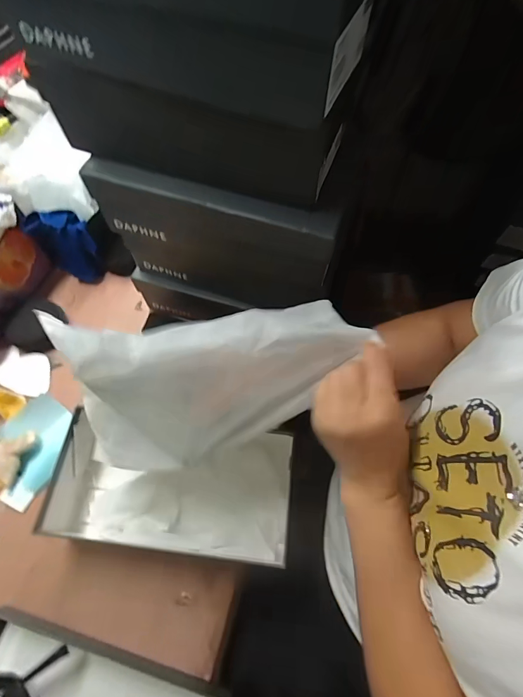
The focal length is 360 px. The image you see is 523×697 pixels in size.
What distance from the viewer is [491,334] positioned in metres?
0.289

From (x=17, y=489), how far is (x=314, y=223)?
0.532m

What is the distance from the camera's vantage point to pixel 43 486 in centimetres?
52.1

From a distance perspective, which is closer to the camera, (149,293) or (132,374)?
(132,374)

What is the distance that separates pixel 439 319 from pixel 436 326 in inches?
0.49

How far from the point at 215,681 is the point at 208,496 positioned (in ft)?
0.670

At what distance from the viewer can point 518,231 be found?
0.720m

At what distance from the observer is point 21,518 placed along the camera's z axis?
1.643 feet

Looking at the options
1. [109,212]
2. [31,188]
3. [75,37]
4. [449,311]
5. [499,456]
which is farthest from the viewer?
[31,188]

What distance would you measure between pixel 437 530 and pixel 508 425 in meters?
0.092

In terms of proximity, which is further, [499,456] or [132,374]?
[132,374]

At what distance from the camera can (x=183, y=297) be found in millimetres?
578

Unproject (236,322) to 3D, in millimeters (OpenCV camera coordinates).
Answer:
(-23, -25, 339)

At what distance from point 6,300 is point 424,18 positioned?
0.953m

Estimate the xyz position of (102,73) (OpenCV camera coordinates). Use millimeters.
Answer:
(-138, -239, 315)

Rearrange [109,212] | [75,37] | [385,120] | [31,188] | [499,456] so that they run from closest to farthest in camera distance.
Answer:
[499,456] → [75,37] → [109,212] → [31,188] → [385,120]

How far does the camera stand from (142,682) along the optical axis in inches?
16.84

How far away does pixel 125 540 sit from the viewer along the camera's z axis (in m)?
0.447

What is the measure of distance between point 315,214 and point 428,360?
0.199 m

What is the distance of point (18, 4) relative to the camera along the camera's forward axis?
11.50 inches

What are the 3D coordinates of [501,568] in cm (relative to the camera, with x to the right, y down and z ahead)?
(13.8, 12.7, 20.9)

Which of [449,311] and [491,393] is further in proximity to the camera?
[449,311]

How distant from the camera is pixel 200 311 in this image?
591mm
